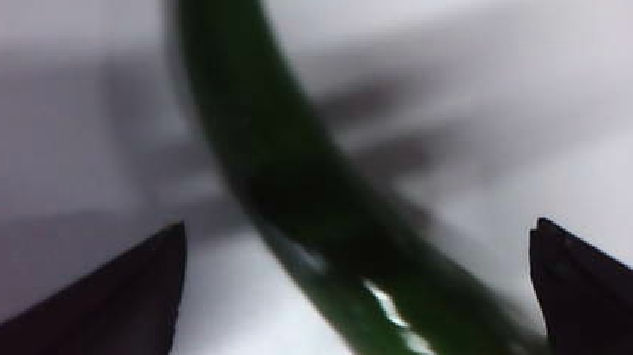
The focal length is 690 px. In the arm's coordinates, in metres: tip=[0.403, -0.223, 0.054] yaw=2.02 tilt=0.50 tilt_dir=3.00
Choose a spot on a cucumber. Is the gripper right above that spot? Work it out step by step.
Cucumber: at (319, 225)
Spot straight below the gripper: (352, 241)
Offset right in the picture ≈ -0.006 m
Offset up in the picture ≈ 0.003 m
Picture right, in the arm's axes = (cos(yaw), sin(yaw)) = (cos(2.02), sin(2.02)) = (-0.434, 0.901)
Picture up, in the arm's axes = (-sin(yaw), cos(yaw)) = (-0.901, -0.434)
Move = offset right × picture right + offset up × picture up = -0.006 × (-0.434, 0.901) + 0.003 × (-0.901, -0.434) = (0.000, -0.007) m
Goal = tip + move = (0.403, -0.223) + (0.000, -0.007) = (0.403, -0.230) m
Length of the move = √(0.000² + (-0.007)²) = 0.007 m
Lined up (within 0.02 m)? 0.007 < 0.02, so yes
